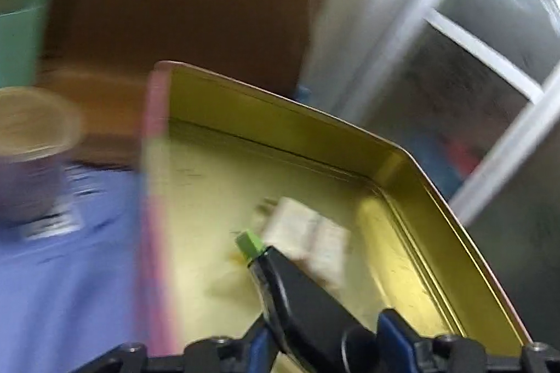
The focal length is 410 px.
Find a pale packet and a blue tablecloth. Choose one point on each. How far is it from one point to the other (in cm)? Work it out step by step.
Pale packet: pixel (309, 233), depth ≈ 29.5 cm
Blue tablecloth: pixel (24, 287), depth ≈ 17.6 cm
Gap across the image ≈ 15.5 cm
Depth gap = 29.5 - 17.6 = 11.9 cm
Distance = sqrt(gap across the image^2 + depth gap^2) = sqrt(15.5^2 + 11.9^2) = 19.5 cm
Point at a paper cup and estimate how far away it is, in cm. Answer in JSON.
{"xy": [16, 156], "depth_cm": 17.8}
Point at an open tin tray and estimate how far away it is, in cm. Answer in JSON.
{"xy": [413, 172], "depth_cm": 46.8}
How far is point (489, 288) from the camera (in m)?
0.37
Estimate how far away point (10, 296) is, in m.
0.17
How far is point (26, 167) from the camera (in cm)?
18.7
